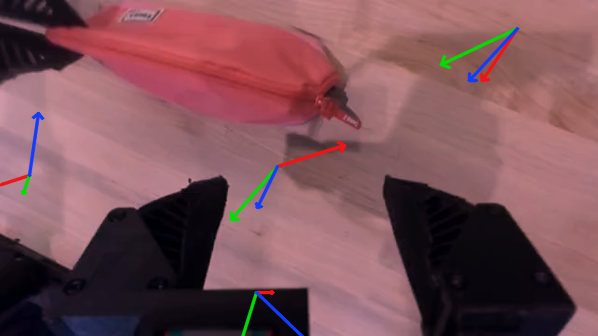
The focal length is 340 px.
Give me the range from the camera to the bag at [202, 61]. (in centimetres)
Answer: The bag at [202, 61] lies at roughly 24.5 cm from the camera.
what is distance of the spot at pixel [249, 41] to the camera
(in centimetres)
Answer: From the viewpoint of this photo, the spot at pixel [249, 41] is 26.6 cm away.
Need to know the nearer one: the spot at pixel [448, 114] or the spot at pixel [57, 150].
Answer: In the comparison between the spot at pixel [448, 114] and the spot at pixel [57, 150], the closer to the camera is the spot at pixel [448, 114].
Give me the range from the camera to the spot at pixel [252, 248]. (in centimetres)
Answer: The spot at pixel [252, 248] sits 37.6 cm from the camera.
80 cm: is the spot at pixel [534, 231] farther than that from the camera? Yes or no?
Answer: no
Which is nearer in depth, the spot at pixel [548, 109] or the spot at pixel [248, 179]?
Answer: Of the spot at pixel [548, 109] and the spot at pixel [248, 179], the shallower in depth is the spot at pixel [548, 109].
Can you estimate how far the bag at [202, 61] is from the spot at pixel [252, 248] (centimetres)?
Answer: A string stretched from the spot at pixel [252, 248] to the bag at [202, 61] would measure 21.4 cm.
